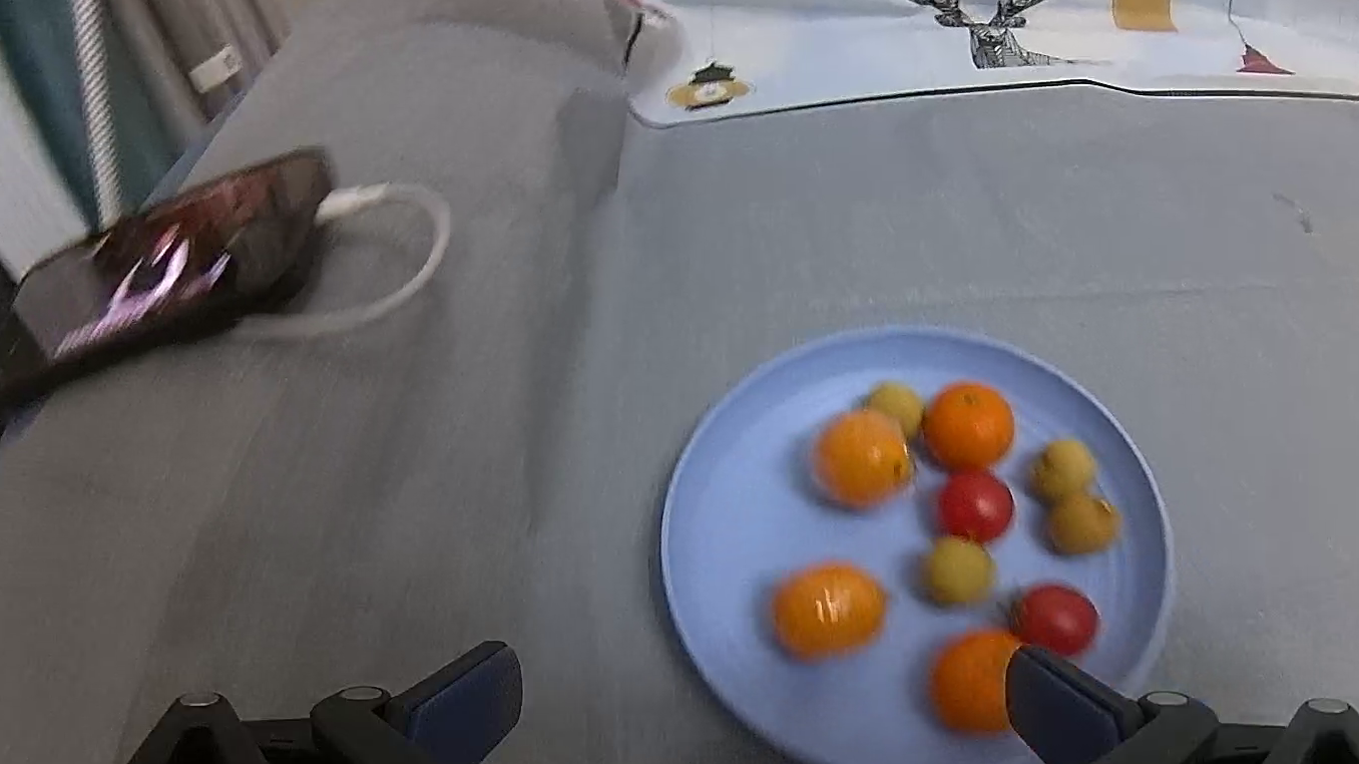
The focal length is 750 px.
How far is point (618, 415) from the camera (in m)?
0.333
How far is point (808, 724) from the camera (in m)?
0.249
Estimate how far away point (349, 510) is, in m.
0.197
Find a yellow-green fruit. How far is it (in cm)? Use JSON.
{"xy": [957, 568], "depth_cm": 26.9}
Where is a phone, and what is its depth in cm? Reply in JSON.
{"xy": [168, 262], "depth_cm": 18.1}
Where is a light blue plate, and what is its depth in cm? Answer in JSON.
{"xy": [730, 522], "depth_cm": 29.5}
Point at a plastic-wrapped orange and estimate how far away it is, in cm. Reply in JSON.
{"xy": [863, 457], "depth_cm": 28.4}
